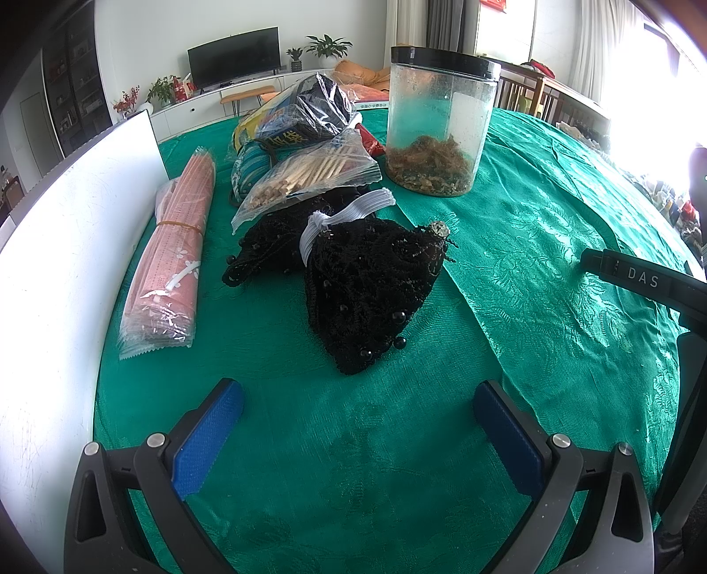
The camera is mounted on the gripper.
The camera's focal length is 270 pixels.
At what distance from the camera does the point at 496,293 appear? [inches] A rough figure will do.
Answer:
6 inches
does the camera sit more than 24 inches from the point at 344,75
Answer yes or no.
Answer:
Yes
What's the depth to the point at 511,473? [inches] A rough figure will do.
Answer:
3 inches
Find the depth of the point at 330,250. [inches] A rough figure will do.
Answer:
4 inches
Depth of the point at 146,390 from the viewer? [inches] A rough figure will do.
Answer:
4 inches
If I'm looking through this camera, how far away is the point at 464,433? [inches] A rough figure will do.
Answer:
4 inches
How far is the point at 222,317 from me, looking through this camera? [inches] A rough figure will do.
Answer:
5 inches
